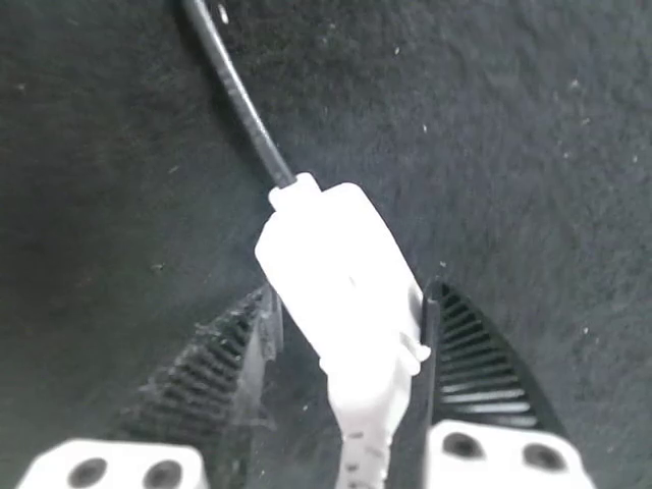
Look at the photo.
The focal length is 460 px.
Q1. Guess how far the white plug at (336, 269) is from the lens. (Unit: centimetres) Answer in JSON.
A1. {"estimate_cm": 11.3}

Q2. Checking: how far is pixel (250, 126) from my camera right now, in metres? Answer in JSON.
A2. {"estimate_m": 0.112}

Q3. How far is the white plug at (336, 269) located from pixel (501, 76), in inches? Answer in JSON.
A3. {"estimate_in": 2.4}

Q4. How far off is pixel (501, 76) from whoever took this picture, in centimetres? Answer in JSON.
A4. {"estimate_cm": 11.1}

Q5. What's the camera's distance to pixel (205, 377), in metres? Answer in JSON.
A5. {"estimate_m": 0.094}

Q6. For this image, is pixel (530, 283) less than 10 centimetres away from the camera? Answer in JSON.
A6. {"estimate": false}

